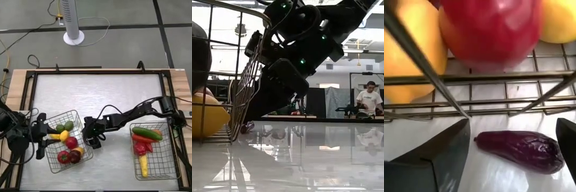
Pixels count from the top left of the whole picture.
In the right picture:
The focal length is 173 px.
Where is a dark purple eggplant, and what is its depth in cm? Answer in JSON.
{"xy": [521, 151], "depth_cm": 11.2}
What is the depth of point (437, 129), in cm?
13.1
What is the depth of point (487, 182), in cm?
11.8
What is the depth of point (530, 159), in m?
0.110
